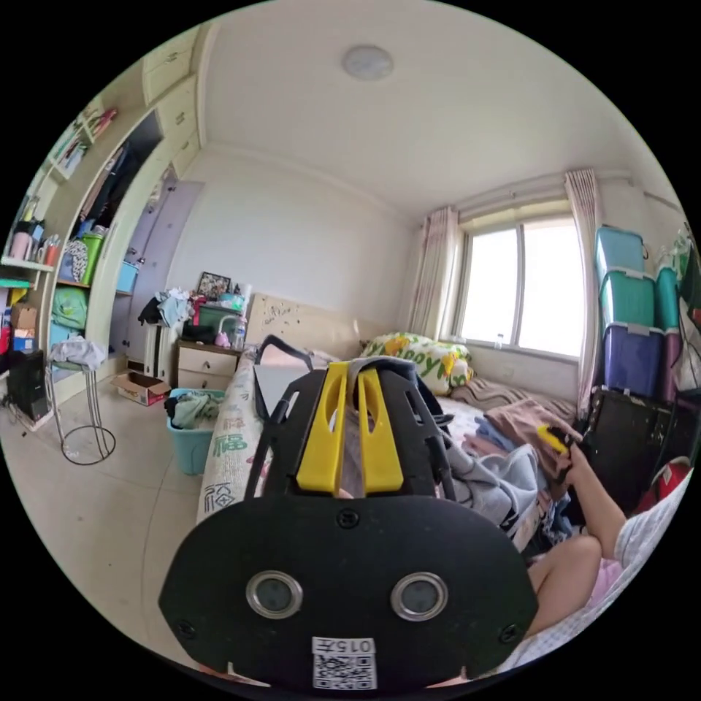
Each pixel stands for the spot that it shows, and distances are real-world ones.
- spatial distance point 219,269 to point 476,336: 3.0 m
- Euclidean point 281,188–point 479,277: 2.7 m
- point 280,208 depth (from camera): 2.0 m
- camera depth of point 479,277: 2.1 m
- depth of point 476,336: 2.1 m
- farther object (point 336,229 | point 219,269): point 336,229
- depth at point 493,207: 1.8 m
